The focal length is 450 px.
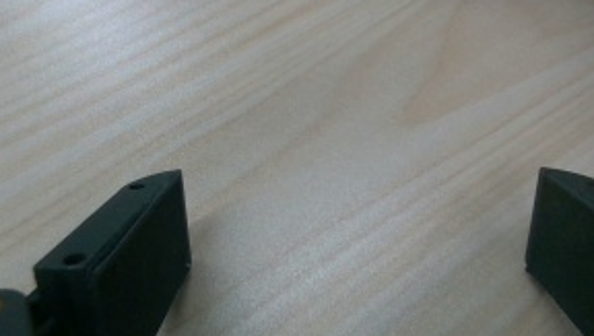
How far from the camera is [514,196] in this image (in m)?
0.114

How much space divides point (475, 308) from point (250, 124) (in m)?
0.075

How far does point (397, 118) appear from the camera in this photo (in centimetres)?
12.7

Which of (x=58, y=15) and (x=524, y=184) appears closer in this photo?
(x=524, y=184)

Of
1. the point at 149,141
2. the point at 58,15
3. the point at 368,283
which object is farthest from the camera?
the point at 58,15

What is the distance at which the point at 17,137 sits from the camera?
12.8 centimetres

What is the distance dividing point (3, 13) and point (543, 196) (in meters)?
0.169

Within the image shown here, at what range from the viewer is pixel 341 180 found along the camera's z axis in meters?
0.118

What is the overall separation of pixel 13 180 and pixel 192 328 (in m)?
0.064

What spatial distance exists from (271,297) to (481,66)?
0.093 m

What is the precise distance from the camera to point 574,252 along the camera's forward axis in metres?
0.077

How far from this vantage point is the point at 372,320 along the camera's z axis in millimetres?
101

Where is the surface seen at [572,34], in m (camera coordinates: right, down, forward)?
(0.091, -0.044, 0.140)

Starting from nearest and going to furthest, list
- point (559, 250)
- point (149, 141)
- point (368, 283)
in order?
point (559, 250)
point (368, 283)
point (149, 141)

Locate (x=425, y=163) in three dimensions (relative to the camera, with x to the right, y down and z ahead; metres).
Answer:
(0.035, -0.001, 0.120)

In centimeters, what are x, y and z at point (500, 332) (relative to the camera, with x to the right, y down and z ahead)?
(4.6, 3.7, 9.8)

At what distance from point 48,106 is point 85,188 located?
0.103ft

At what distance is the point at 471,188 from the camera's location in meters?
0.115

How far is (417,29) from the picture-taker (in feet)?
0.470

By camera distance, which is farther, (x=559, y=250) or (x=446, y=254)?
(x=446, y=254)

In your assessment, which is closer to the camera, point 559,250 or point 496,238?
point 559,250

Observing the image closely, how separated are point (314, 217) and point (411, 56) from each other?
6.2 cm

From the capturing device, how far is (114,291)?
0.212 feet
